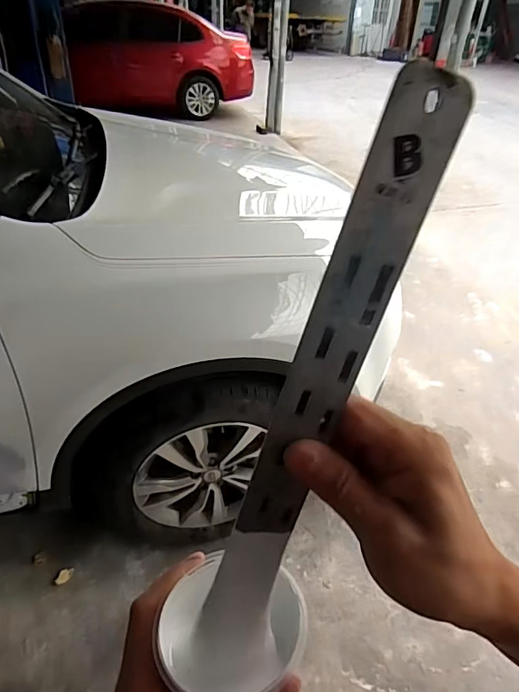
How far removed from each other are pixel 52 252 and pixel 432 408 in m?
1.760

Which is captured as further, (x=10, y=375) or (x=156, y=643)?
(x=10, y=375)

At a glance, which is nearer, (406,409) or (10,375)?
(10,375)

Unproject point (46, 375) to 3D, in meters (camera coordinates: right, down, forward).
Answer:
(-0.503, 0.071, 1.090)

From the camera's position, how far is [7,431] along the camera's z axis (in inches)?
44.38

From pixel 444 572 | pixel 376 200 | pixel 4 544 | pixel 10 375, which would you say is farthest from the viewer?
pixel 4 544

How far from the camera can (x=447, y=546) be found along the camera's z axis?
197 mm

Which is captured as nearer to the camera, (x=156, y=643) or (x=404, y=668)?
(x=156, y=643)

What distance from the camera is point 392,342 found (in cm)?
160.2

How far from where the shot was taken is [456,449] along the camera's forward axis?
6.790 feet

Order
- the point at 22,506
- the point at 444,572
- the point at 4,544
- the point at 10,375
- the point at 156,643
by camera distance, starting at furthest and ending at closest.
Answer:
the point at 4,544 → the point at 22,506 → the point at 10,375 → the point at 156,643 → the point at 444,572

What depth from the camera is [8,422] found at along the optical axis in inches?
43.78

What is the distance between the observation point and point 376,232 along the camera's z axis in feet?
0.597

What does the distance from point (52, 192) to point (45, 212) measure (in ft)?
0.265

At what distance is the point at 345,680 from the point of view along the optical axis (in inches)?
51.02

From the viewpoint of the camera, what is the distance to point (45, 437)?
3.765 feet

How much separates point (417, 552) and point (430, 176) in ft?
0.506

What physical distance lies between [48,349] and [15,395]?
0.131 m

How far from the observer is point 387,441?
0.207 m

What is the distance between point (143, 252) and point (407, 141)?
105.8cm

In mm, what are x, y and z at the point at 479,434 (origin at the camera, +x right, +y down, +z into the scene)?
(976, 394, 2044)

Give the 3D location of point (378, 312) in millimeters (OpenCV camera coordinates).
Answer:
(50, -14, 196)
